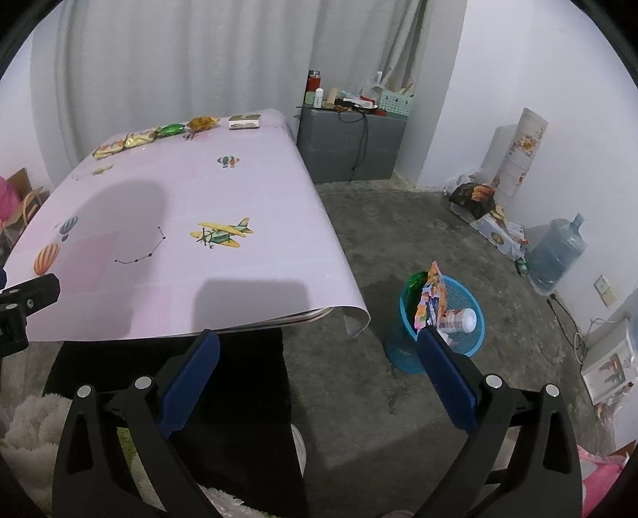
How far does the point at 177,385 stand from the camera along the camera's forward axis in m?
0.065

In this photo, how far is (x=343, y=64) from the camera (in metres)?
0.986

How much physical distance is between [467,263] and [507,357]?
460 millimetres

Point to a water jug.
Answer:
(558, 255)

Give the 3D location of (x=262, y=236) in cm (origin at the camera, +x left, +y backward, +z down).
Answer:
(5.5, -24.1, -2.7)

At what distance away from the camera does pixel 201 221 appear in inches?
9.76

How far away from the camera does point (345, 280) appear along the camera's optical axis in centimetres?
22.3

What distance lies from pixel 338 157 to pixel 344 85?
1.497 feet

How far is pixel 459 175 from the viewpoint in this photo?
134.0 cm

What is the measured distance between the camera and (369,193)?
1236mm

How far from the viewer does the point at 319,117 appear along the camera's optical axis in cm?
95.3

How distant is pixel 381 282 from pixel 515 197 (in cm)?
106.3

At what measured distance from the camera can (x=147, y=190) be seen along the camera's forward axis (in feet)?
0.947

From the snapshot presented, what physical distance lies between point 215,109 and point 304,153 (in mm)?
487

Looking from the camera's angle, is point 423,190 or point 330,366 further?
point 423,190

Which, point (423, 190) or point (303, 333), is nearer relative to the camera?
point (303, 333)

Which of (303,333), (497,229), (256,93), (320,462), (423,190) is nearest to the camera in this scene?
(320,462)

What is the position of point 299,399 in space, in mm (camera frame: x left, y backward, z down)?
(45, -550, 344)

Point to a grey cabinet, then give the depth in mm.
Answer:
(351, 148), 1116 mm
